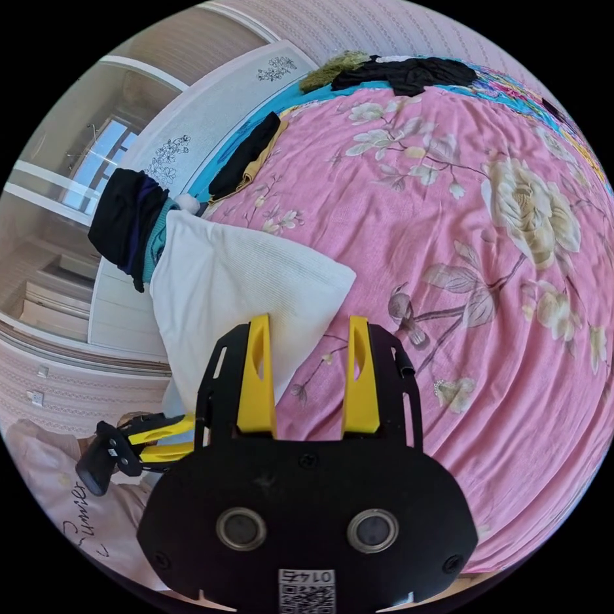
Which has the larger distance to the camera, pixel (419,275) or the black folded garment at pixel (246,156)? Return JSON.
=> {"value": "black folded garment at pixel (246,156)"}
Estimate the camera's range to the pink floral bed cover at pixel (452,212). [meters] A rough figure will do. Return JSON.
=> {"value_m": 0.21}
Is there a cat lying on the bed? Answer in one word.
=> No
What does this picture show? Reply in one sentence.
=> A black gripper with yellow fingers reaches toward a white cloth on a bed with a pink floral cover, with dark clothes lying around the edges and a second gripper at the left.
